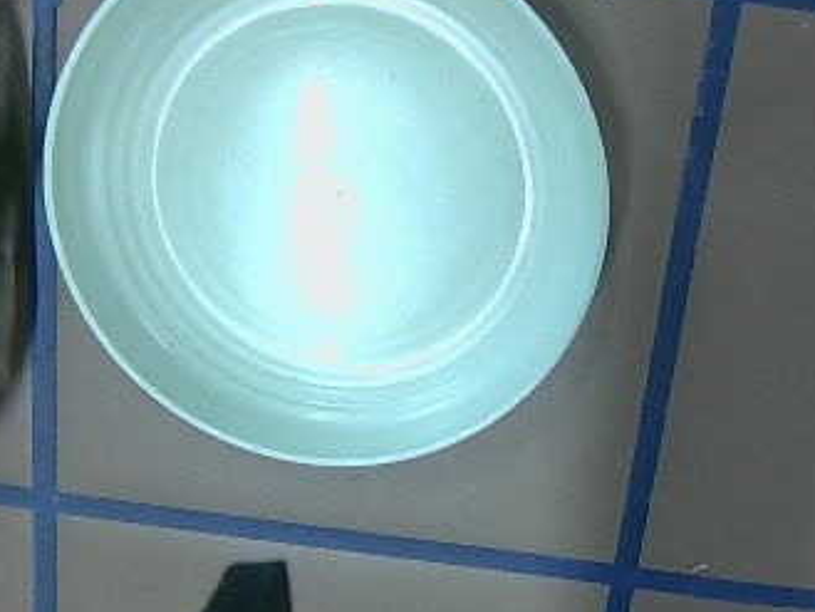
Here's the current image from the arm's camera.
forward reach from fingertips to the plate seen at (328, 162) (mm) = 268
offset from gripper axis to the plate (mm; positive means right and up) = [-99, +34]
